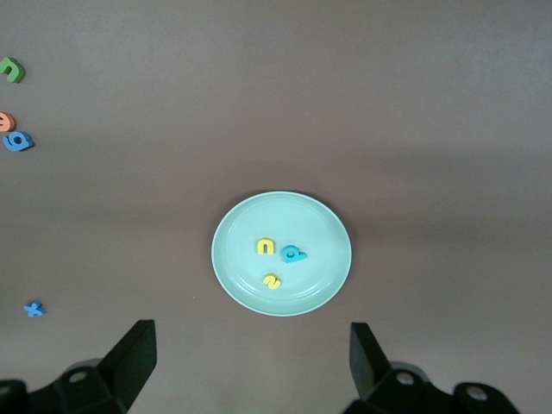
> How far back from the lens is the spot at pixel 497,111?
41.5 centimeters
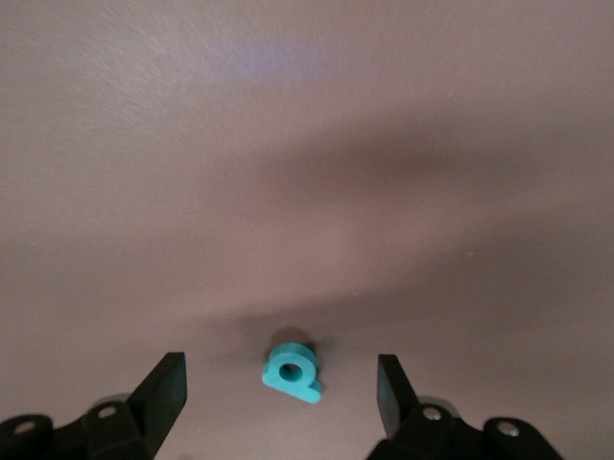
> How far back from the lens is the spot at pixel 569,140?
15.2 centimeters
